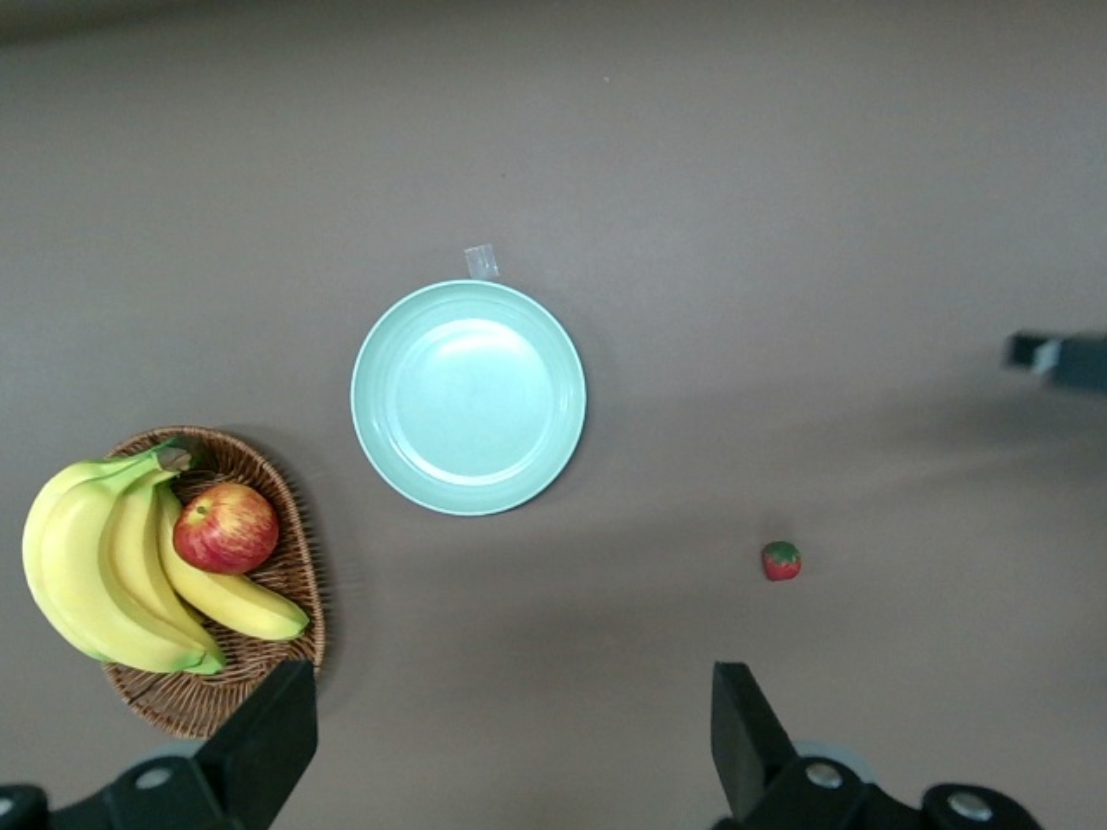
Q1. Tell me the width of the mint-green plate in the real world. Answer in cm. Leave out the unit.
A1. 19.9

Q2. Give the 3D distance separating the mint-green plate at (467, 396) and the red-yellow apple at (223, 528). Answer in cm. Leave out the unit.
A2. 22.1

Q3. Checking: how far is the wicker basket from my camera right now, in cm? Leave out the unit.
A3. 57.2

